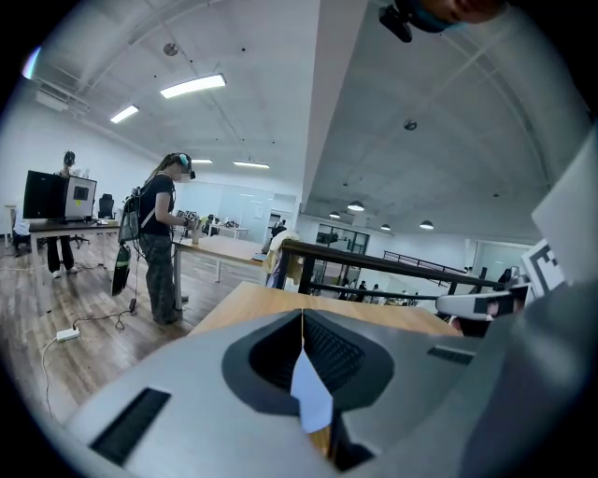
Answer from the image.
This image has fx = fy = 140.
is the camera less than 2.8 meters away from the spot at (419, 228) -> no
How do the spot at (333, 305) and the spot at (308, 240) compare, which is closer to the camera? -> the spot at (333, 305)
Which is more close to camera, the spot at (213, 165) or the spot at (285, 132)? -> the spot at (285, 132)
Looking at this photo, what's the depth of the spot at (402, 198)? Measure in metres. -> ~4.42 meters
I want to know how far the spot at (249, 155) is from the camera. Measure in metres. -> ~4.36 meters
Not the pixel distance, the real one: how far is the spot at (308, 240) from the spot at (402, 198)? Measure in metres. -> ~4.39 meters
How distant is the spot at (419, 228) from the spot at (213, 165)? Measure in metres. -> ~8.54 meters
